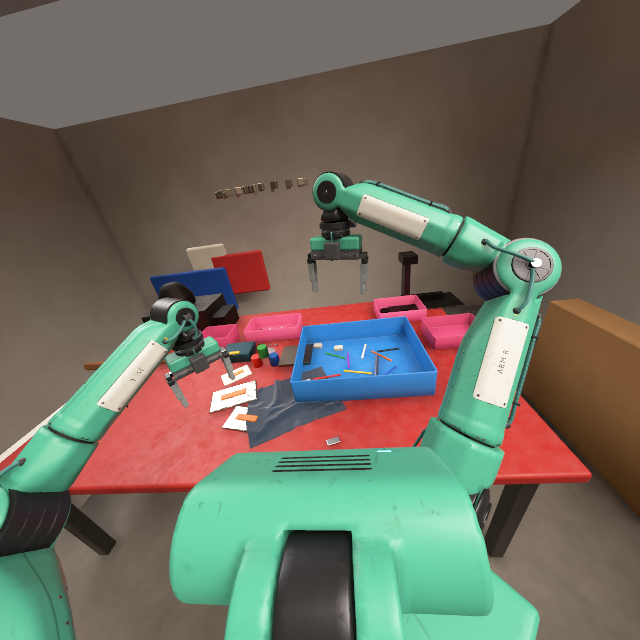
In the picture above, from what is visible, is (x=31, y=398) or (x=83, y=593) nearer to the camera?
(x=83, y=593)

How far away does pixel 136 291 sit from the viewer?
3.296 meters

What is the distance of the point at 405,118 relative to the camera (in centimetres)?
232.7

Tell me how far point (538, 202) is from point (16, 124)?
4.875m

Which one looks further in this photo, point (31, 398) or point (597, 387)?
point (31, 398)

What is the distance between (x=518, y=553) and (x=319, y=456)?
163.0cm

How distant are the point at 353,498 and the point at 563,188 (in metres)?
3.012

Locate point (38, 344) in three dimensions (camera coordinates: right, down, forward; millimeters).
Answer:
(-2560, 223, 2199)

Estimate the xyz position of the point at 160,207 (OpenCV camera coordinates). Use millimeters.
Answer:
(-1856, -1309, 2814)

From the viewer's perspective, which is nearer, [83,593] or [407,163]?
[83,593]

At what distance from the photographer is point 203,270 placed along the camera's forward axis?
2788 millimetres

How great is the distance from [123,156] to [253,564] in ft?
12.222

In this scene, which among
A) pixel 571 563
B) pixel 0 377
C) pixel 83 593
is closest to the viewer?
pixel 571 563

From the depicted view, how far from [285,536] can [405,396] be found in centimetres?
97.7

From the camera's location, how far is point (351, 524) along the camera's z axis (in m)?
0.138

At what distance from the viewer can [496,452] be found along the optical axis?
363 millimetres

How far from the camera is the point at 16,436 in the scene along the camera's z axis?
199.8 cm

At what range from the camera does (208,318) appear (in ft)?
5.599

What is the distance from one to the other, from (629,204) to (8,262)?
4.704 m

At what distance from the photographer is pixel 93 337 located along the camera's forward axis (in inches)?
105.50

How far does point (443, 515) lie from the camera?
0.134 metres

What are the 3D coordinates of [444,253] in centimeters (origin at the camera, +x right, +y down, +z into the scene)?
(23.1, -12.3, 44.9)

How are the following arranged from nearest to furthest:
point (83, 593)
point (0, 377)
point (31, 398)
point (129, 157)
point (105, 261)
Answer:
point (83, 593) → point (0, 377) → point (31, 398) → point (129, 157) → point (105, 261)
